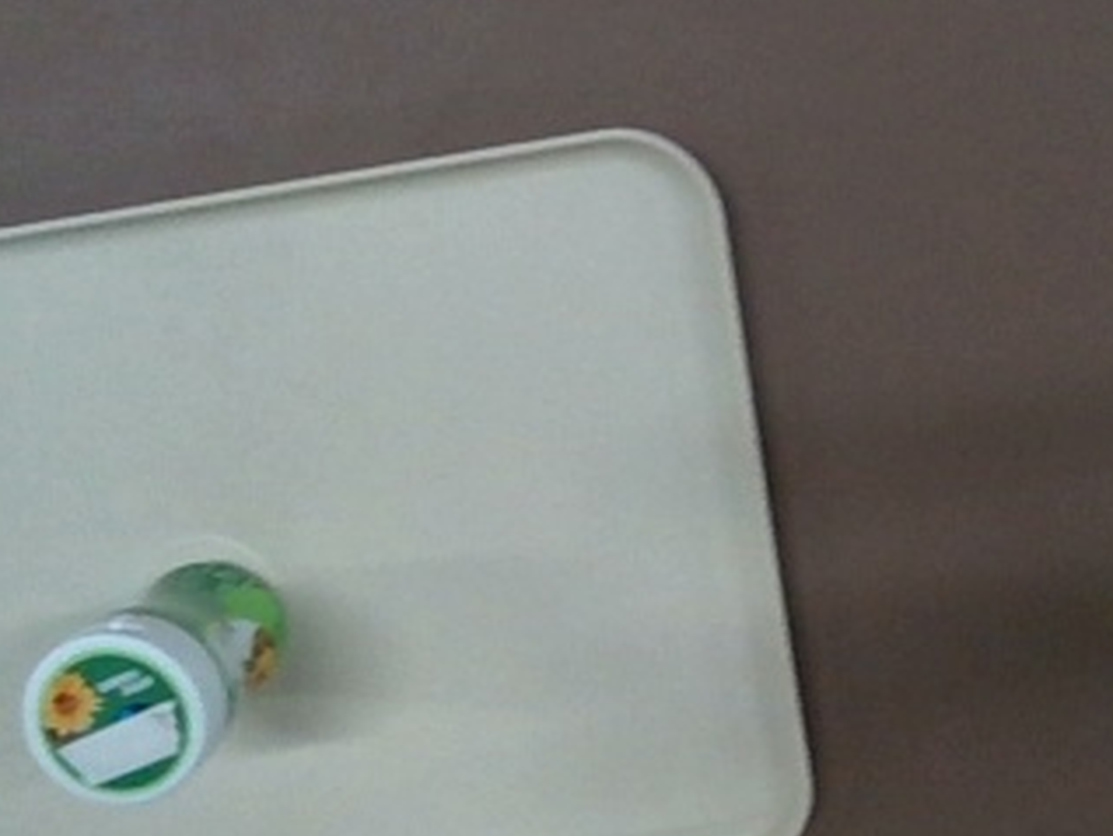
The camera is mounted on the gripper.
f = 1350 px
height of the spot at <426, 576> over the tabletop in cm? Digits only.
0.0
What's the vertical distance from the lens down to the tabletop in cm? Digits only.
46.0
